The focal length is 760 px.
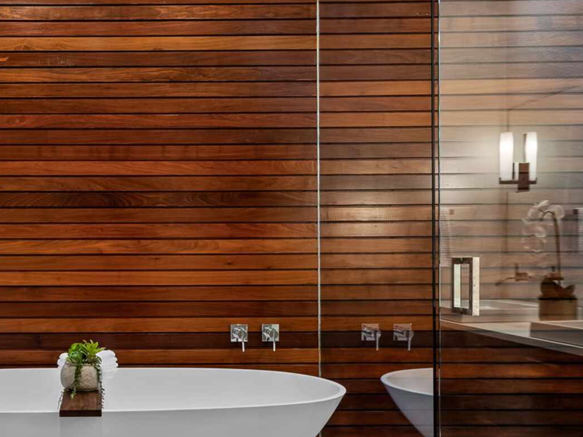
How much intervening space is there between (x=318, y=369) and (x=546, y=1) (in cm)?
199

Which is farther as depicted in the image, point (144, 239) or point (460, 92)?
point (144, 239)

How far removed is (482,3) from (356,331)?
1440 millimetres

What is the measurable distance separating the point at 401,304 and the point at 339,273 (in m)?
0.66

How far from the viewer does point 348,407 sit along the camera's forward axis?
3.38m

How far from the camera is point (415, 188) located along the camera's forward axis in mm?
3114

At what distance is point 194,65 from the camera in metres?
4.04

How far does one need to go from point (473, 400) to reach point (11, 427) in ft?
5.09

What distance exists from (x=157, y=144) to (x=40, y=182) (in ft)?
2.10

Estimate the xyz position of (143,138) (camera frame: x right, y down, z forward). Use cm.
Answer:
(-77, -42, 395)

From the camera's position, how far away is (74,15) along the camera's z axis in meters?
3.91

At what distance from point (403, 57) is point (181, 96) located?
4.14 ft

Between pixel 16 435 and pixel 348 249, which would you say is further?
pixel 348 249

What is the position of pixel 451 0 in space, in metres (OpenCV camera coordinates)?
(0.50, -0.72, 2.83)

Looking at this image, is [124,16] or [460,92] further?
[124,16]

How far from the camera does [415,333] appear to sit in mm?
2971

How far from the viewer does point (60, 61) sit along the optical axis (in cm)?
388

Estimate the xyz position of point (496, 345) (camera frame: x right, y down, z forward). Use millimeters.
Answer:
(646, 428, 2739)

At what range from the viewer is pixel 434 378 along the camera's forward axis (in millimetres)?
2791

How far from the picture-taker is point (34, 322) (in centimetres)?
375

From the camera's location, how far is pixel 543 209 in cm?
278
